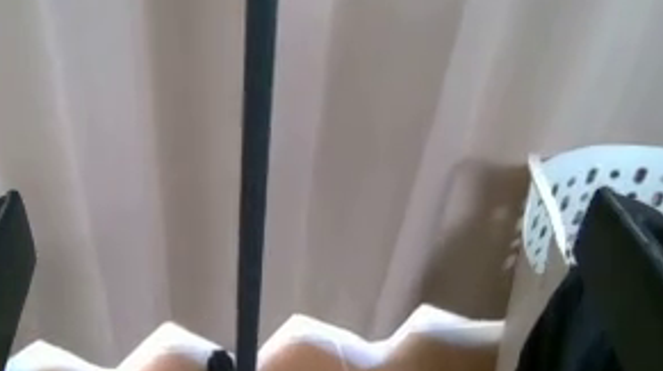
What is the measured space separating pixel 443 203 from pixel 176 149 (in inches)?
14.30

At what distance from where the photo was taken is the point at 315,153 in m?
0.964

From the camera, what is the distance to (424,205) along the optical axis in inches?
38.72

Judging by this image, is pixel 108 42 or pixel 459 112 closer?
pixel 108 42

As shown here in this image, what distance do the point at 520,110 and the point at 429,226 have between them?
0.193m

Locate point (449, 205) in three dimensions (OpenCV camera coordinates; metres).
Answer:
(0.156, 0.028, 1.032)

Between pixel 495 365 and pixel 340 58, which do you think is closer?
pixel 340 58

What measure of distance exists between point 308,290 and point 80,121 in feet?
1.502

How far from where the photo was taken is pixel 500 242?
107.6 cm

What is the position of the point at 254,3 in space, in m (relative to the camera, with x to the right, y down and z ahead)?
(-0.054, -0.124, 0.522)

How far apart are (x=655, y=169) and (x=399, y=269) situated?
14.29 inches

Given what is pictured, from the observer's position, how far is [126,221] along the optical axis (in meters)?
0.903

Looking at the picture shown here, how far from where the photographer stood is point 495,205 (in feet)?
3.409

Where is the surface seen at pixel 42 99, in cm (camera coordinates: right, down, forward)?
(-29.1, -8.8, 74.2)

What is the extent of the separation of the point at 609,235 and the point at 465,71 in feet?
2.193

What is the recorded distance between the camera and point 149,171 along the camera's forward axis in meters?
0.901

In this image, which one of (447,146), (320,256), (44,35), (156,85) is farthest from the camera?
(320,256)

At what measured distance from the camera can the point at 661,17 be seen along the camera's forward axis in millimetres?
897

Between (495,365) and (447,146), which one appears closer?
(447,146)

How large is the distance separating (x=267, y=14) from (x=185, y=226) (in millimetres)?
480

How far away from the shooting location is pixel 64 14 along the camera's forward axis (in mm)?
703

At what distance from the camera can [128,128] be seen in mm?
842

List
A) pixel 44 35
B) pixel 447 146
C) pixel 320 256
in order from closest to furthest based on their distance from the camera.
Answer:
pixel 44 35, pixel 447 146, pixel 320 256
